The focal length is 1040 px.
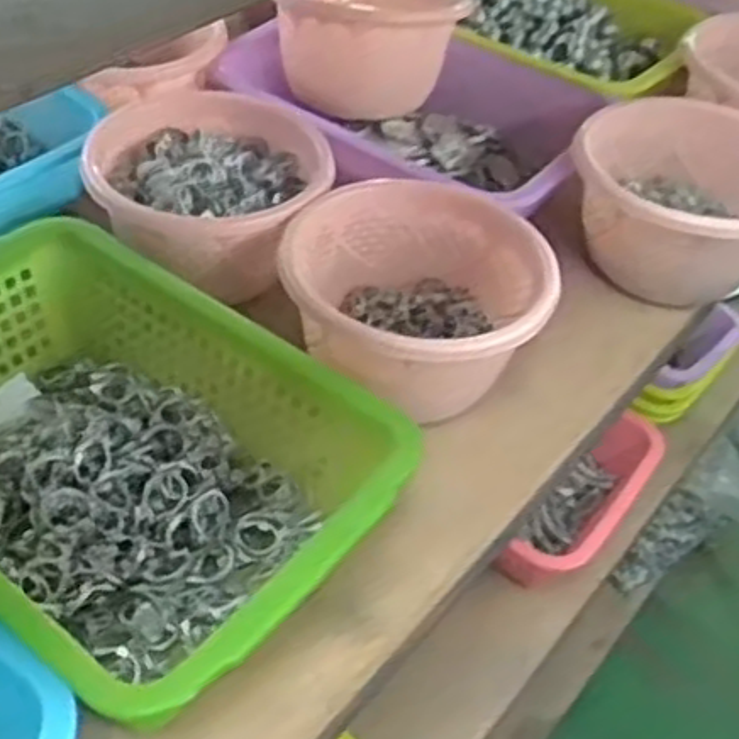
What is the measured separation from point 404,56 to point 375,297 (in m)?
0.197

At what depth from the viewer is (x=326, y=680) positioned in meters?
0.474

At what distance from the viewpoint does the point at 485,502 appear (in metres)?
0.604

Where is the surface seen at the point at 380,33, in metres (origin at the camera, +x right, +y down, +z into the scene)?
(0.007, -0.225, 0.690)

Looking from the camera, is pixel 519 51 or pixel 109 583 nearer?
pixel 109 583

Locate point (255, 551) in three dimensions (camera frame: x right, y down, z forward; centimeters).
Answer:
(-5.6, 8.8, 50.3)

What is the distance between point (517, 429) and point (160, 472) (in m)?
0.232

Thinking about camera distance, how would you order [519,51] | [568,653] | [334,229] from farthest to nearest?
[568,653], [519,51], [334,229]

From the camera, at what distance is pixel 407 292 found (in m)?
0.635

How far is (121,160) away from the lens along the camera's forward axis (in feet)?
2.110

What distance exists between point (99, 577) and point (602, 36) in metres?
0.597

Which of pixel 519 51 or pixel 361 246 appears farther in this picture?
pixel 519 51

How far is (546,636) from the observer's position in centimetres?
96.1

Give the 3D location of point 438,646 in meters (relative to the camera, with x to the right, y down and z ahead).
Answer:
(0.057, 0.233, 0.885)

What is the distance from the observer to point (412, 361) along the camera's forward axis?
0.528 m

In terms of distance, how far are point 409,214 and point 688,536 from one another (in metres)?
1.018

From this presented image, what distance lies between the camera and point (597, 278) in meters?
0.703

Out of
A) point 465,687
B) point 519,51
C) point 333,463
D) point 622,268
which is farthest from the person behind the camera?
point 465,687

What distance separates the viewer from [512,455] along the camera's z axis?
2.077 feet

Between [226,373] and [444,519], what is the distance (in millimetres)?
145

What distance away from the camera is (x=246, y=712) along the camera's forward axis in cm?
45.3

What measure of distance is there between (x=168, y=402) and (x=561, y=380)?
0.818 ft

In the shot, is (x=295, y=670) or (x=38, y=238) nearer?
(x=295, y=670)
